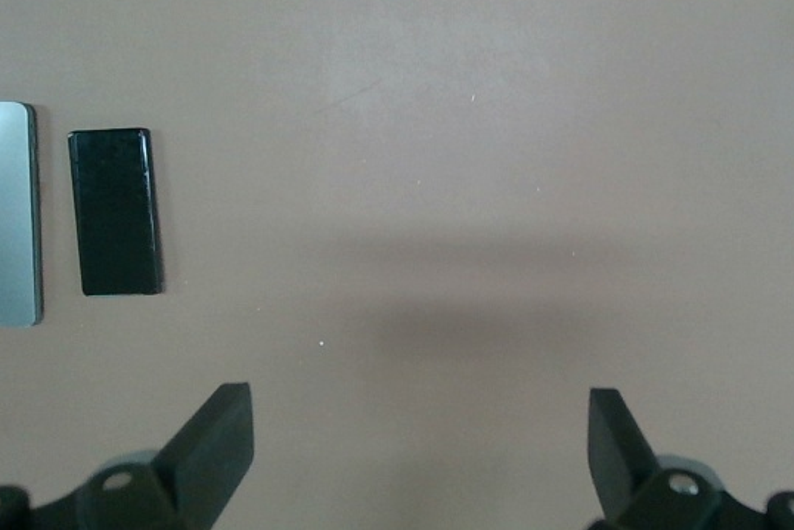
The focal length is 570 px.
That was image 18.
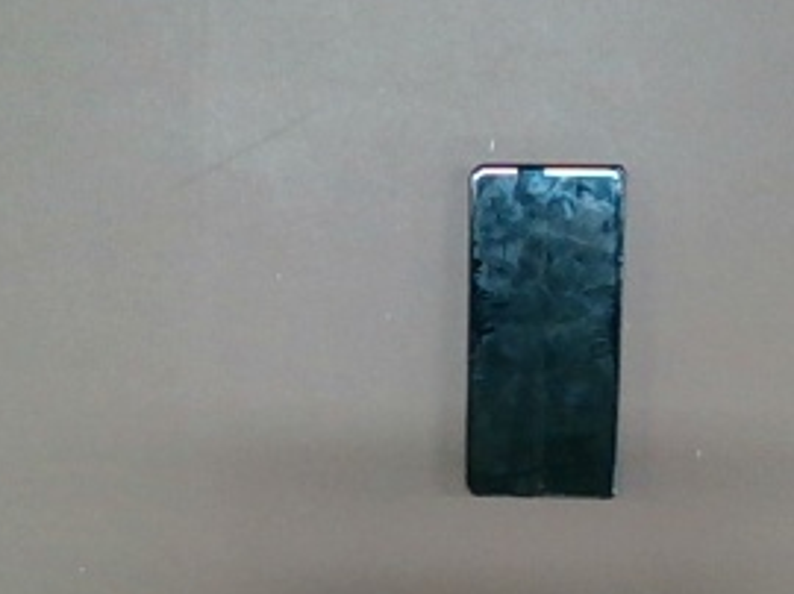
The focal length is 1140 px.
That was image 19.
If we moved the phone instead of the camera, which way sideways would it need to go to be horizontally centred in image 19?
left
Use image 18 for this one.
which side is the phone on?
left
